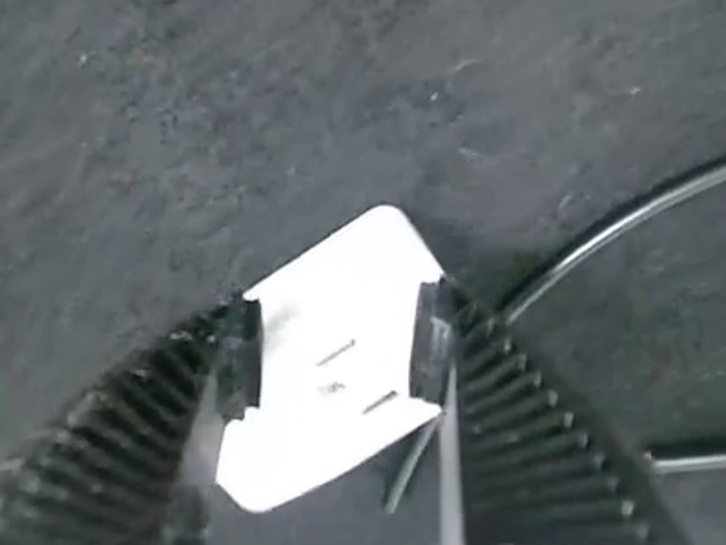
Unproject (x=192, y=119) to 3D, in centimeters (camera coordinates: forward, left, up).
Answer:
(11.9, 2.5, 2.2)

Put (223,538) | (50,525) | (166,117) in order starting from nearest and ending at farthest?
(50,525) → (166,117) → (223,538)

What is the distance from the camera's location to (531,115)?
0.118 meters

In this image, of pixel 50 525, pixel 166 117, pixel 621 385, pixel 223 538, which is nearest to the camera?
pixel 50 525

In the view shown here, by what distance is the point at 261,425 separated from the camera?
143mm

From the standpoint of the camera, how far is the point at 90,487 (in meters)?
0.092

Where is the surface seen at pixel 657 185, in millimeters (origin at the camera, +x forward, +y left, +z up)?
(123, -43, 13)

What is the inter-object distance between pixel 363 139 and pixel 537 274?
0.116 ft

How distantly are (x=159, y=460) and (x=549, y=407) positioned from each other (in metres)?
0.048

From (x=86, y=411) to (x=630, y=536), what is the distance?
0.063 meters

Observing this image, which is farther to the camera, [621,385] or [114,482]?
[621,385]

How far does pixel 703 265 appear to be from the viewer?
129 mm

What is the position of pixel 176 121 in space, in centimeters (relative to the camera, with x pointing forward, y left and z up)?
(11.9, 2.7, 2.2)

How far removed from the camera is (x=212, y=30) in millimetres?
111

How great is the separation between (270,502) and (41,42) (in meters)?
0.091

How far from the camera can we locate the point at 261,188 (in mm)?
125

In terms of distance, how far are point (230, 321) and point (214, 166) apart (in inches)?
0.92

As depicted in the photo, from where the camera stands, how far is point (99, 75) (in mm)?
115

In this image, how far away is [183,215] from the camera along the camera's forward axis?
127 mm

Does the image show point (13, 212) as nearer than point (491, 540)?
No

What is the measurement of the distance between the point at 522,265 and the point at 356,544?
7.0cm

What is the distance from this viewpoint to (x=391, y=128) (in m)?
0.119

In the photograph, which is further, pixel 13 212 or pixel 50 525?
pixel 13 212
